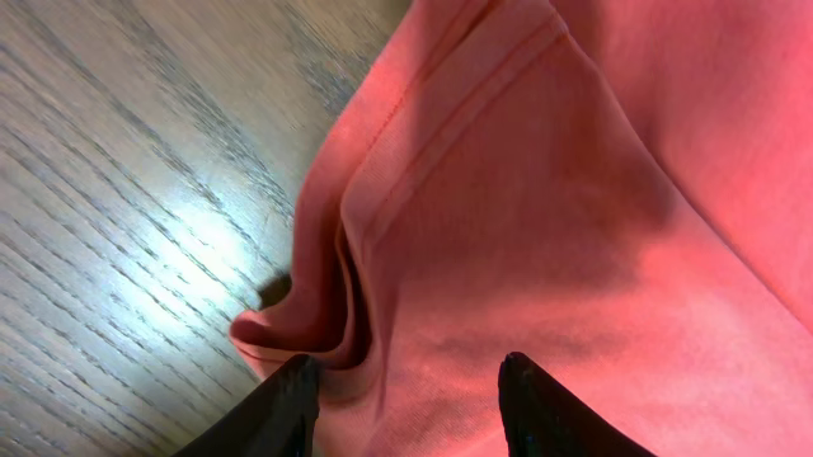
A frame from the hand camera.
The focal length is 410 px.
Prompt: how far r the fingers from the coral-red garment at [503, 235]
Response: approximately 0.058 metres

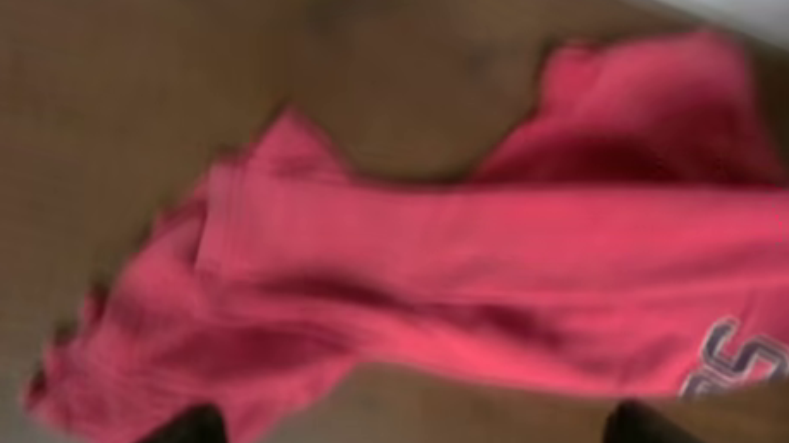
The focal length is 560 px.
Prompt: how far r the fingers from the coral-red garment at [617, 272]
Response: approximately 0.332 metres

